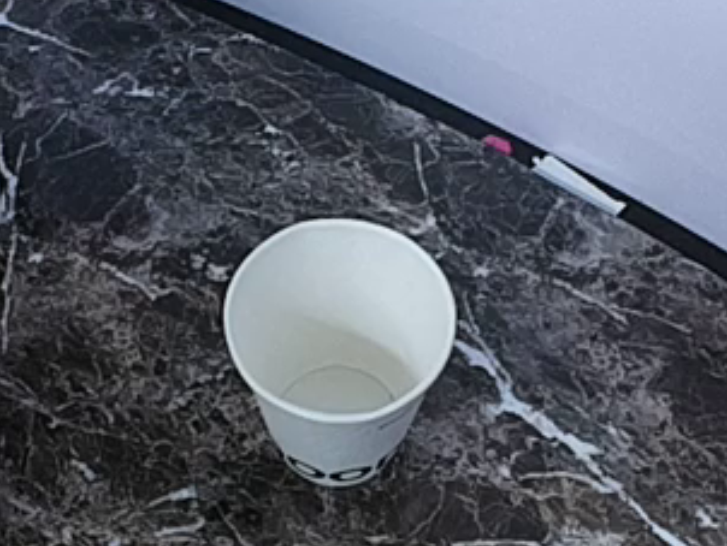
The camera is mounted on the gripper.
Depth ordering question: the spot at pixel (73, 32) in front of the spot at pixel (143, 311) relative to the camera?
no
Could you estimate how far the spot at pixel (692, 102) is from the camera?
In camera coordinates, the spot at pixel (692, 102) has a depth of 437 millimeters.
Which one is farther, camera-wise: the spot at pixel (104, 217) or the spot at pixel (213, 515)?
As for the spot at pixel (104, 217) and the spot at pixel (213, 515), the farther away is the spot at pixel (104, 217).
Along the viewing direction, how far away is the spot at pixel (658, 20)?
Seen from the camera, the spot at pixel (658, 20) lies at a depth of 415 millimeters.
